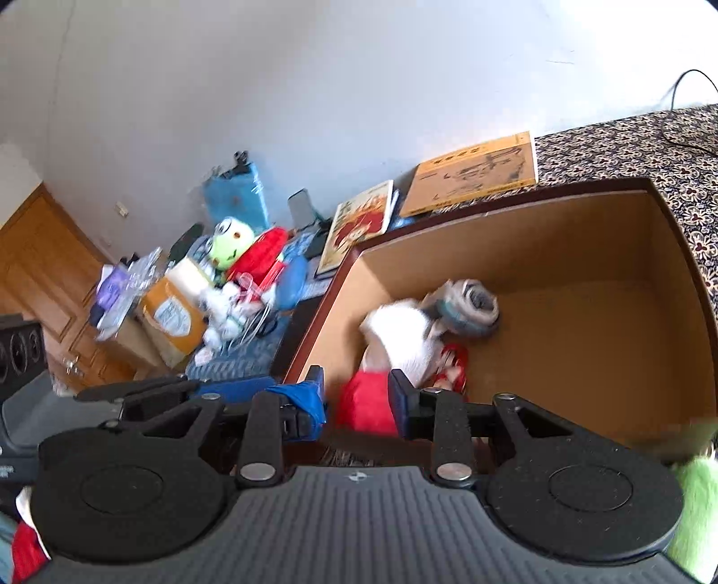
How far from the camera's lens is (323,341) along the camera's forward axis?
32.5 centimetres

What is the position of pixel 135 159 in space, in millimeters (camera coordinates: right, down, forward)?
(-852, -504, 997)

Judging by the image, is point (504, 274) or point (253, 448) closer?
point (253, 448)

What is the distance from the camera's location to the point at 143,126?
85.5 cm

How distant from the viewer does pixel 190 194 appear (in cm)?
104.0

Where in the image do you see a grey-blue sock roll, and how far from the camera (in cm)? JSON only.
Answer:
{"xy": [471, 306], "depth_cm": 29.7}

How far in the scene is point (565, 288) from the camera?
30.1cm

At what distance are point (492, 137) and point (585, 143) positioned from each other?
19.8cm

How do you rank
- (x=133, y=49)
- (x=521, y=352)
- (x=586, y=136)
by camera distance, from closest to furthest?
1. (x=521, y=352)
2. (x=586, y=136)
3. (x=133, y=49)

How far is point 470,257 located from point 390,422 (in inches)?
7.37

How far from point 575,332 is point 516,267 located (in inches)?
3.65

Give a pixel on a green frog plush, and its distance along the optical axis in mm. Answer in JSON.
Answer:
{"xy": [231, 245], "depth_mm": 776}

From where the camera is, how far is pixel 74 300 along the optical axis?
5.426 ft

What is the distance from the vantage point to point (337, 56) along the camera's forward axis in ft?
1.812

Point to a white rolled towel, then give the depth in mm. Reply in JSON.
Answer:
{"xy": [400, 333], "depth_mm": 312}

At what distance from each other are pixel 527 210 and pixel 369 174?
0.541 m

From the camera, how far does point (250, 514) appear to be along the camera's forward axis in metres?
0.044

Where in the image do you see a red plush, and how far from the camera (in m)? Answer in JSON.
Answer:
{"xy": [260, 256], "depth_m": 0.734}

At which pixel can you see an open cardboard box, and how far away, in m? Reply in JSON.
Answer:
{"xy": [516, 247], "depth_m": 0.303}

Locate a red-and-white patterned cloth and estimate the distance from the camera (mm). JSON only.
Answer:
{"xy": [453, 364], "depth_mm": 300}

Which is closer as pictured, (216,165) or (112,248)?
(216,165)

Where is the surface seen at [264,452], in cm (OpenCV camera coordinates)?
(-2.0, 3.3, 6.2)

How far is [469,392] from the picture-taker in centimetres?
29.5
